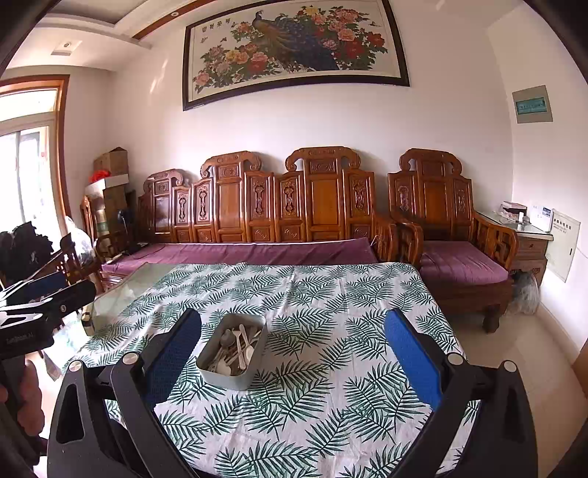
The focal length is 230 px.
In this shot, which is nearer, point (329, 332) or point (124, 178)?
point (329, 332)

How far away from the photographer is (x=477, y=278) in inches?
34.01

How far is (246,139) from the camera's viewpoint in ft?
5.083

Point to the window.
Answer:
(26,154)

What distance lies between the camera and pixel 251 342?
1.772 feet

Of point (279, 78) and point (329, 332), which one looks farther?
point (279, 78)

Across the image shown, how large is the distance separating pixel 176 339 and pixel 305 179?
1.533 m

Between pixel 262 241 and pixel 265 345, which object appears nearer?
pixel 265 345

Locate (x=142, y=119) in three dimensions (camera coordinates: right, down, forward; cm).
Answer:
(-148.4, -127.0, 160.2)

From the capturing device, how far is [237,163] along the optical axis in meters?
1.582

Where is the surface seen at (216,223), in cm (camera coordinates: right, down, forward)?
(-59.3, -19.2, 169.5)

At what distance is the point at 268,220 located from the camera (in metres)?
1.611

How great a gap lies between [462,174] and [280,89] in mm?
1519

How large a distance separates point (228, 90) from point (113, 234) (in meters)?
1.552

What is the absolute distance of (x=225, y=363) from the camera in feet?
1.508

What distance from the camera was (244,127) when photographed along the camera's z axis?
151.7 cm

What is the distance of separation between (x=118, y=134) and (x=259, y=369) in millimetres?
2680

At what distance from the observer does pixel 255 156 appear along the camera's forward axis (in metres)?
1.546
